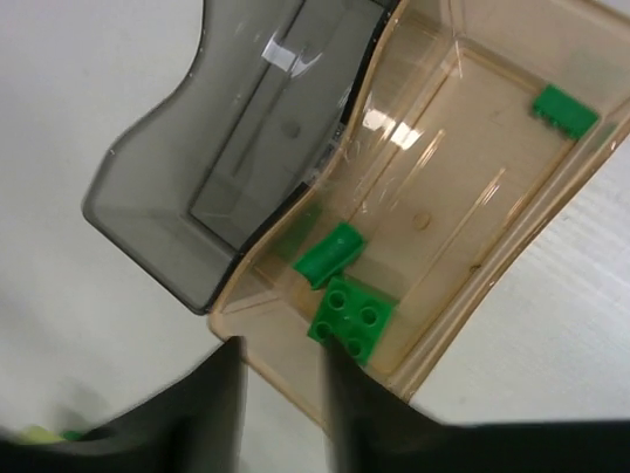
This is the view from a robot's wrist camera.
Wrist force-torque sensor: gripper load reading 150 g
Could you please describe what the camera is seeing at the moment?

Two translucent bins sit side by side on a pale surface, one smoky grey and the other a light amber tint. The amber one holds a few green toy blocks, while the grey one looks empty. Dark, blurry gripper fingers reach in from the bottom edge of the view.

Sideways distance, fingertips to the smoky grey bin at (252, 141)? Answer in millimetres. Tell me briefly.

Roughly 19mm to the left.

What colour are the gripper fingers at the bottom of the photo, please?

Black

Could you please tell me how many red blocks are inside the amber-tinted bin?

The blocks in the amber-tinted bin are actually green, not red, and there are three of them.

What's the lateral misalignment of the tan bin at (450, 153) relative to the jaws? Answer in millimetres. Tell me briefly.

72mm to the right or so.

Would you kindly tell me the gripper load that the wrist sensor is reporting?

The wrist sensor reports a gripper load of 150 g.

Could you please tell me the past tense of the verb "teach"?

Taught

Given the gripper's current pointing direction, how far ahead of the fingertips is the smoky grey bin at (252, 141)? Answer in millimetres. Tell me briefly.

Something like 131mm.

